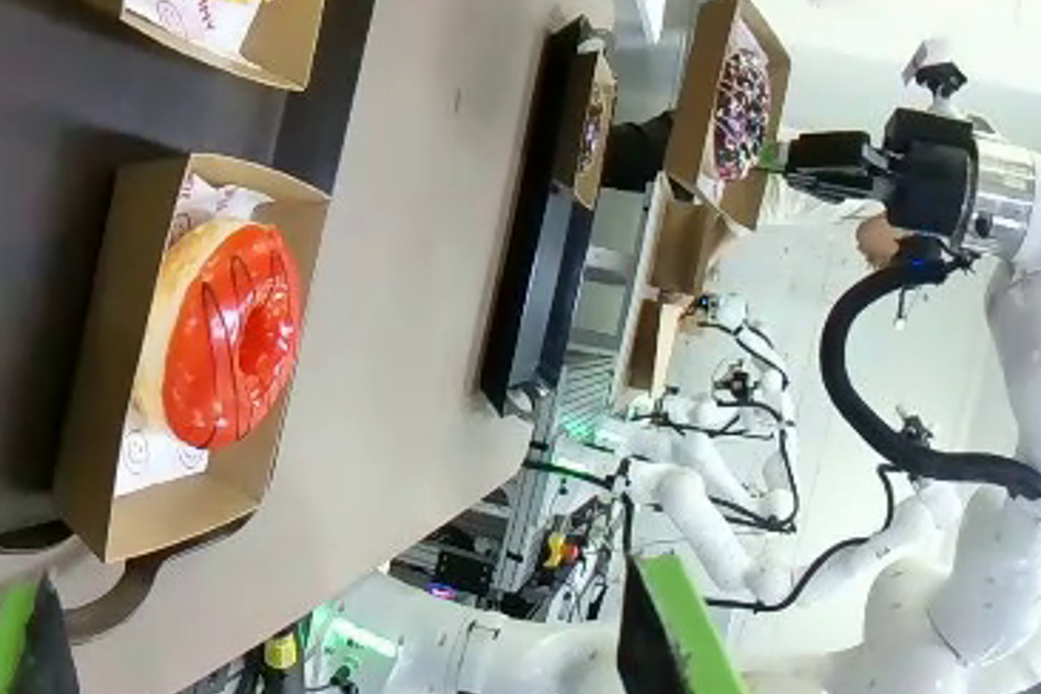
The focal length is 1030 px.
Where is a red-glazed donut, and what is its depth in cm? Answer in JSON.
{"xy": [223, 337], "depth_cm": 39.4}
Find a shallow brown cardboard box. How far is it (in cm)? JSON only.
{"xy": [280, 49], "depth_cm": 40.6}
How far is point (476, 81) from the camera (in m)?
0.790
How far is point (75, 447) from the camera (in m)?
0.357
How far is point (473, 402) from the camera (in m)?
0.982
